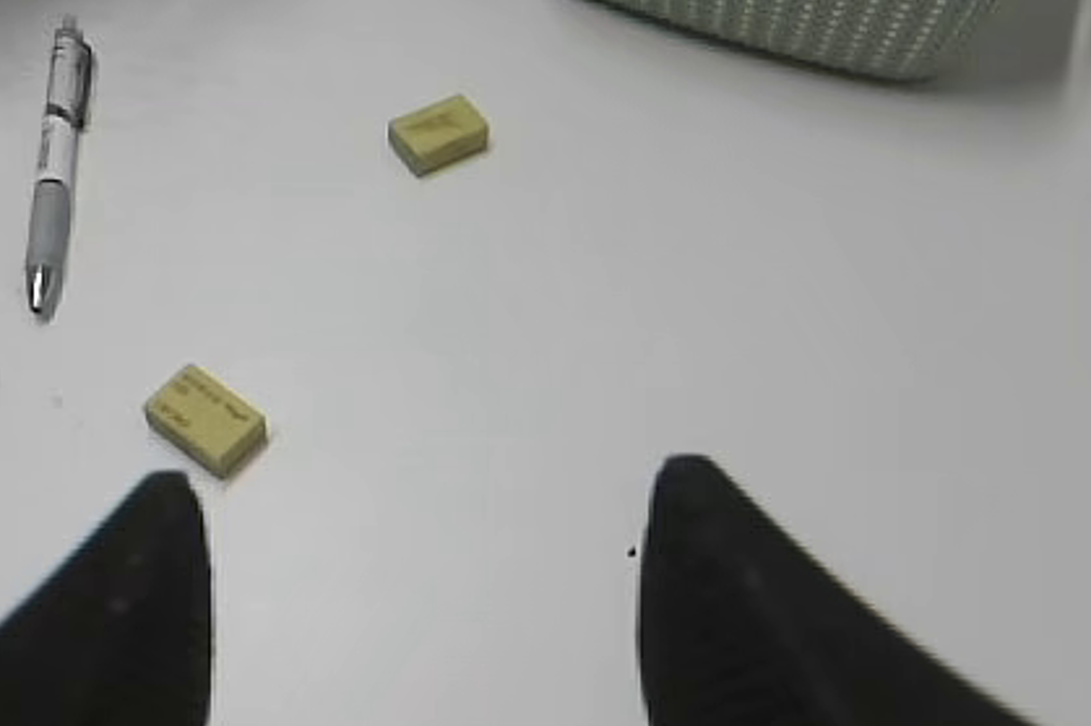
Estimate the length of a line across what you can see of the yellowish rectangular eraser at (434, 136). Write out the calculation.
True size ~ 3.4 cm
Endpoints: (397, 152), (482, 118)
Size in the image = sqrt((482 - 397)**2 + (152 - 118)**2) = 92 px
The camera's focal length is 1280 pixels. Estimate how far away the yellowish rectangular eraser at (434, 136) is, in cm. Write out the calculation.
Distance = focal length * true size / size in the image = 1280 * 3.4 / 92 = 47.3 cm
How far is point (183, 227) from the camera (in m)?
0.443
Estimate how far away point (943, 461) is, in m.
0.389
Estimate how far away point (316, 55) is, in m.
0.501
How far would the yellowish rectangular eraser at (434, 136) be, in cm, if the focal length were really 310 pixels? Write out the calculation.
Distance = focal length * true size / size in the image = 310 * 3.4 / 92 = 11.5 cm
